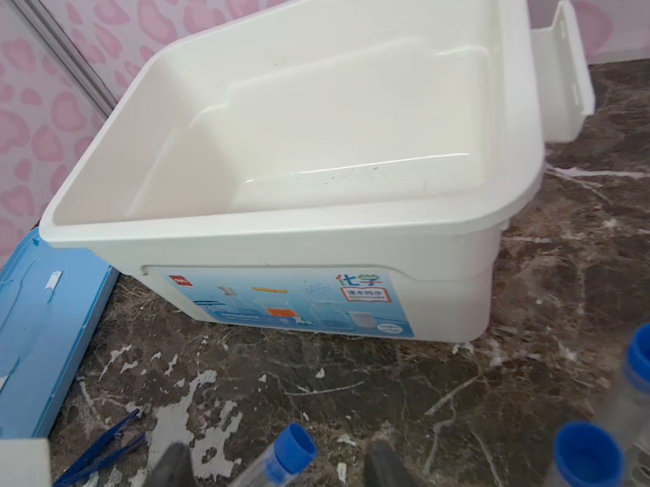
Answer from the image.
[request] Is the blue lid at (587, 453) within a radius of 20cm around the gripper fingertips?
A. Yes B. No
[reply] A.
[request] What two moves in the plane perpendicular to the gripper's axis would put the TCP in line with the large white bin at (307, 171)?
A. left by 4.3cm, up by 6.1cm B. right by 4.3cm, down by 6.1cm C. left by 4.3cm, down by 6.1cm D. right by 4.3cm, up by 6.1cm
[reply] B.
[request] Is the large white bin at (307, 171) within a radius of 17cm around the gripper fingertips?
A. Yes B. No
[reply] B.
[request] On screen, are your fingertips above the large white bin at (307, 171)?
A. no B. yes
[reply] A.
